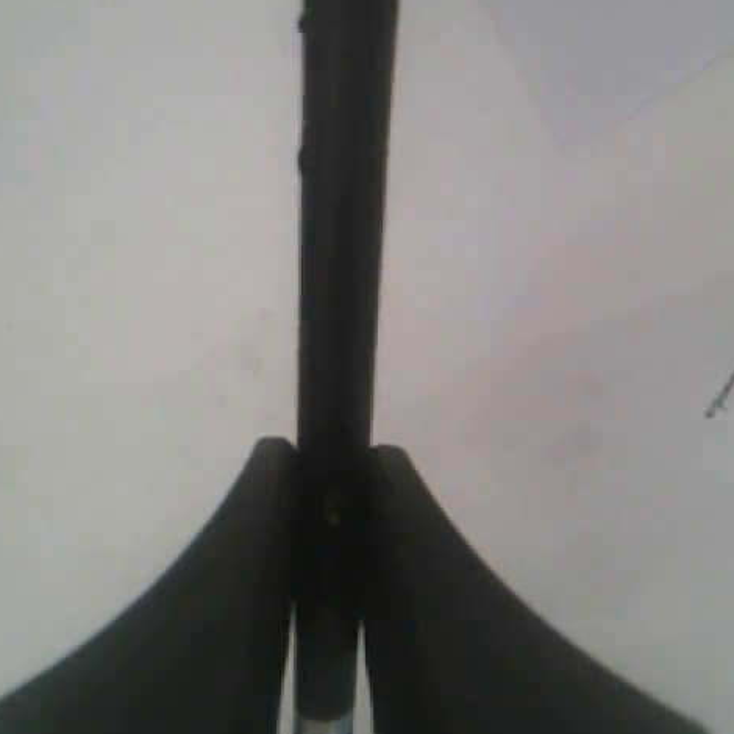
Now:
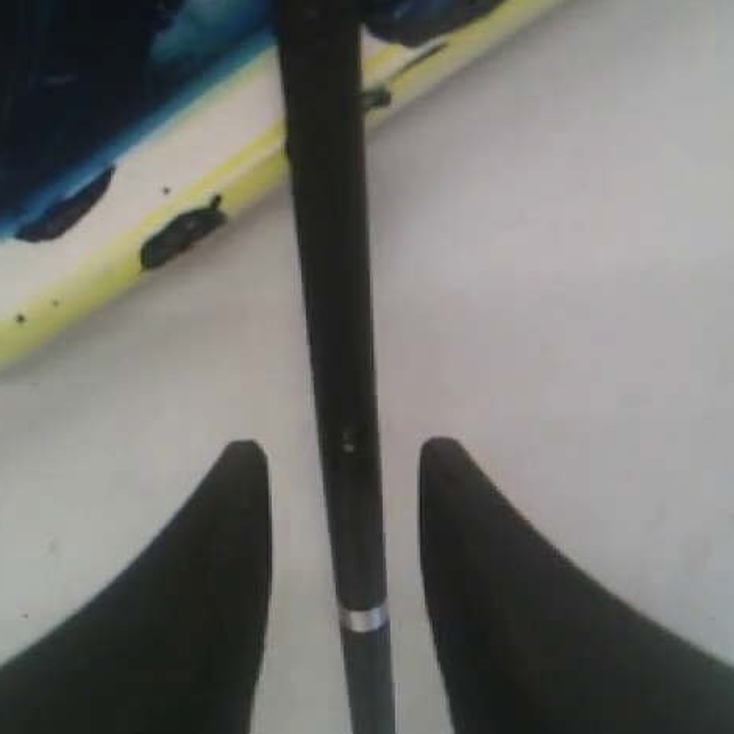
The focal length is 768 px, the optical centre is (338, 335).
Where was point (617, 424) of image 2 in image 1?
[101, 274]
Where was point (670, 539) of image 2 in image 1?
[205, 353]
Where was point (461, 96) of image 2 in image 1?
out of view
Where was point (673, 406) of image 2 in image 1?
[137, 247]
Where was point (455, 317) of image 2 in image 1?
out of view
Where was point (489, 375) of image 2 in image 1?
out of view
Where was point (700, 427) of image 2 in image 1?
[170, 257]
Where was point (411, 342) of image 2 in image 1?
out of view
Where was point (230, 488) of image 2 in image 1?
on the gripper
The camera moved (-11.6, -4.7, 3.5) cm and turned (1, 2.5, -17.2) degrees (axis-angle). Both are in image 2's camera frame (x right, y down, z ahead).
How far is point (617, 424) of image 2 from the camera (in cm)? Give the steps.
In image 1: (101, 274)
Lens distortion: small
Corrected for the turn = (101, 274) rotated by (-1, -2.5, 17.2) degrees = (92, 213)
Parallax in x = 92 − 617 = -525 px
Pixels from centre = 92 − 338 = -246 px
Depth = (focal length × move right − pixels from centre × move ahead) / parallax = (768 × (-11.6) − (-246) × 3.5) / (-525) = (-8908.8 − (-861)) / (-525) = -8047.8 / (-525) = 15.3 cm
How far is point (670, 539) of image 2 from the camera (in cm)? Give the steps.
In image 1: (205, 353)
Lens distortion: small
Corrected for the turn = (205, 353) rotated by (-1, -2.5, 17.2) degrees = (169, 321)
Parallax in x = 169 − 670 = -501 px
Pixels from centre = 169 − 338 = -169 px
Depth = (focal length × move right − pixels from centre × move ahead) / parallax = (768 × (-11.6) − (-169) × 3.5) / (-501) = (-8908.8 − (-591.5)) / (-501) = -8317.3 / (-501) = 16.6 cm
